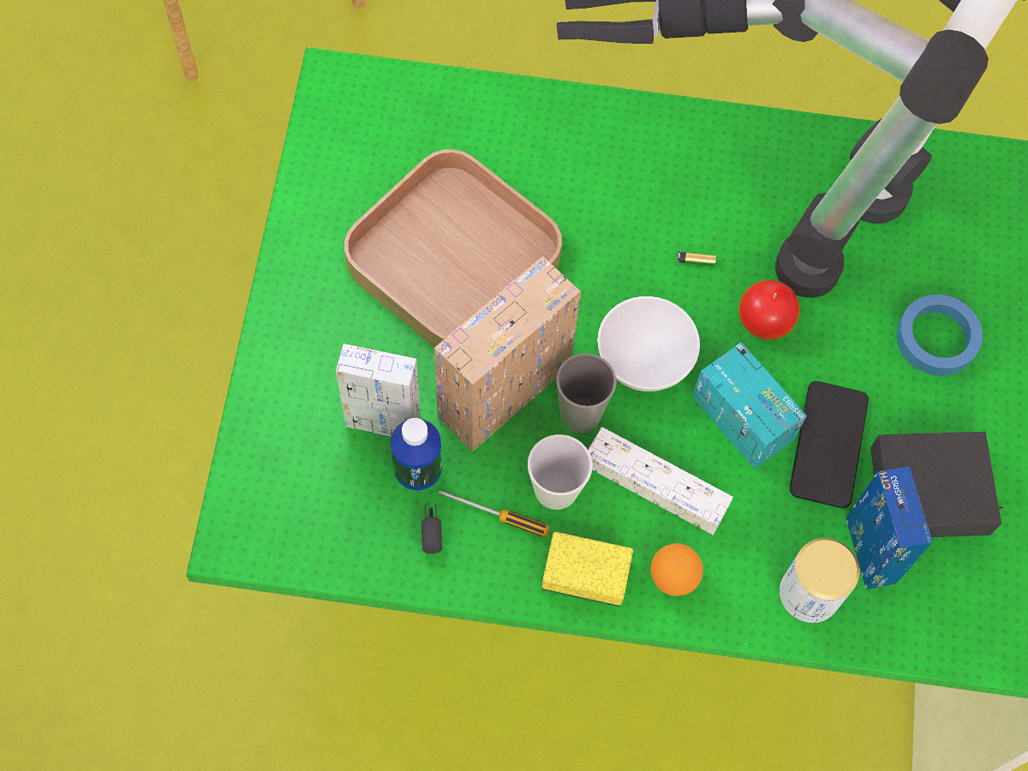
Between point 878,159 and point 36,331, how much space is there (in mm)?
1784

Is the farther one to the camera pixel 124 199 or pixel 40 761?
pixel 124 199

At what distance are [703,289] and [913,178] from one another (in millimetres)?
306

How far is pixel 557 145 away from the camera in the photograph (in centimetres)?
215.2

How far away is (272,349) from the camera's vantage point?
2019 millimetres

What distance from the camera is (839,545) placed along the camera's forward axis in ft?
5.970

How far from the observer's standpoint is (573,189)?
2.125 metres

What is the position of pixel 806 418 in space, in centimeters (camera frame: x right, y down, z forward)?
(36.9, 4.2, 199.2)

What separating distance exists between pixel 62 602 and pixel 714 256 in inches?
54.11

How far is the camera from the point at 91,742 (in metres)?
2.669

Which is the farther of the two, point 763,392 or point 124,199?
point 124,199

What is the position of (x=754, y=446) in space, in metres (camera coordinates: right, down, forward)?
(0.294, 0.075, 1.929)

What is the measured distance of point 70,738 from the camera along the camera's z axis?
2.671 m

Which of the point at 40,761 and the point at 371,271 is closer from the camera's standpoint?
the point at 371,271

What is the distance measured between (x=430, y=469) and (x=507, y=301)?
23.1cm

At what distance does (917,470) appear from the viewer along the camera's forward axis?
192.7 centimetres

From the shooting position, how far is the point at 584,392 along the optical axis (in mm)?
1989
